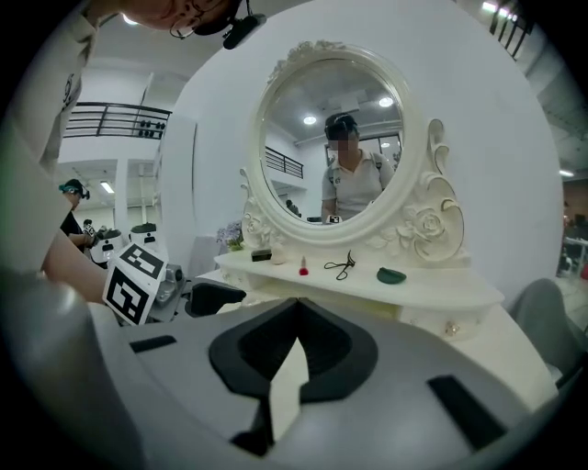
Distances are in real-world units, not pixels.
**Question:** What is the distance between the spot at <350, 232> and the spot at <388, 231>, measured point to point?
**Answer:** Just about 0.085 m.

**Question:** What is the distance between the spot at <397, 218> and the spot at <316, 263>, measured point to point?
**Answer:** Just about 0.216 m.

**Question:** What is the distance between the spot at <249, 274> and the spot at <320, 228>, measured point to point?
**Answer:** Just about 0.247 m.

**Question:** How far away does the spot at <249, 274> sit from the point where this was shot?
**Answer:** Roughly 0.391 m from the viewpoint.

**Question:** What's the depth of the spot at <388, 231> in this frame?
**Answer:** 0.275 m, roughly.

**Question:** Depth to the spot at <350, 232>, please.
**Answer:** Around 0.310 m.

